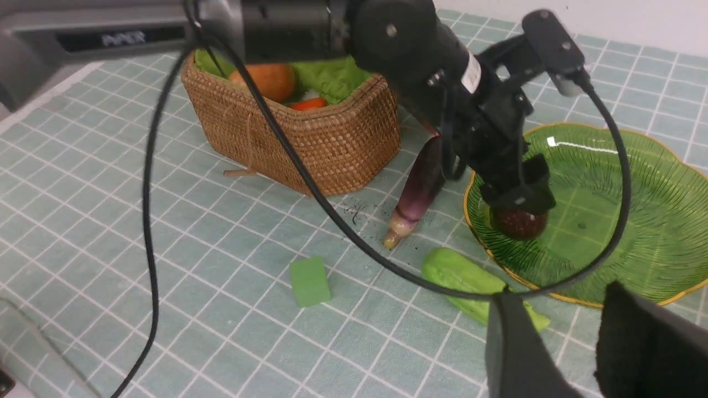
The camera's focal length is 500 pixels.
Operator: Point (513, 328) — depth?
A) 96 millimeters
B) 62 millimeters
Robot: A)
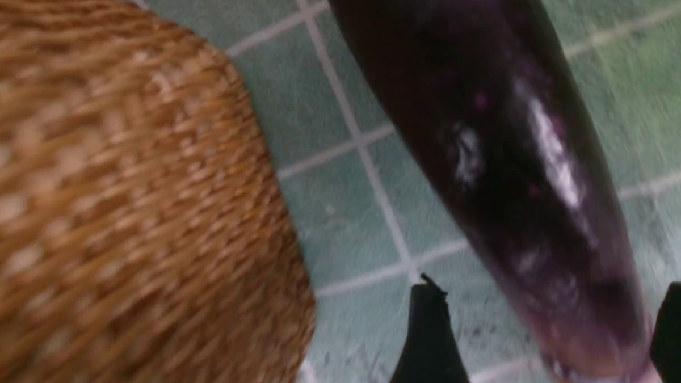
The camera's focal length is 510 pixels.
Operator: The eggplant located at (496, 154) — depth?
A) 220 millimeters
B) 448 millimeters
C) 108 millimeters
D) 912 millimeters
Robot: C)
